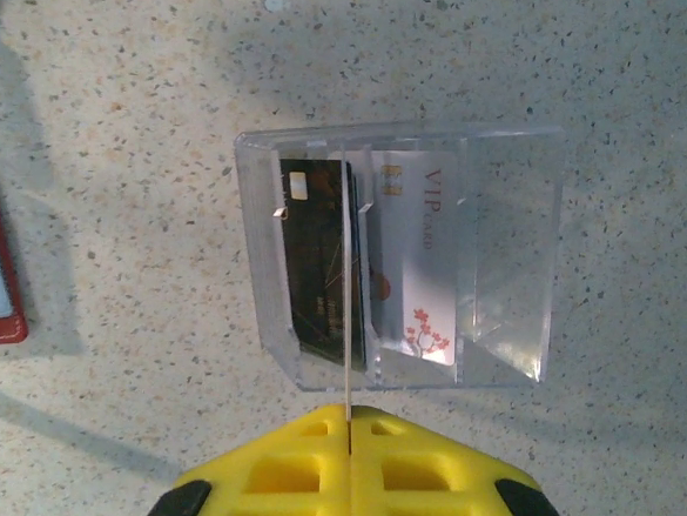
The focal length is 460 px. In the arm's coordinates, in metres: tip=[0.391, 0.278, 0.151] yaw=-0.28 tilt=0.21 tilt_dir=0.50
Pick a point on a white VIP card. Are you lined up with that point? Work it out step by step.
White VIP card: pixel (413, 229)
Where the gripper would land: (310, 266)
Offset right in the picture ≈ 0.039 m
Offset up in the picture ≈ 0.017 m
Picture right, in the arm's axes = (cos(yaw), sin(yaw)) = (cos(-0.28), sin(-0.28)) = (0.961, -0.276)
Picture up, in the arm's axes = (-sin(yaw), cos(yaw)) = (0.276, 0.961)
Move = offset right * picture right + offset up * picture up = 0.039 * (0.961, -0.276) + 0.017 * (0.276, 0.961) = (0.042, 0.006) m
New position = tip + move = (0.391, 0.278) + (0.042, 0.006) = (0.433, 0.284) m
Length of the move = sqrt(0.042^2 + 0.006^2) = 0.042 m
Lined up (within 0.02 m)? 0.042 >= 0.02, so no
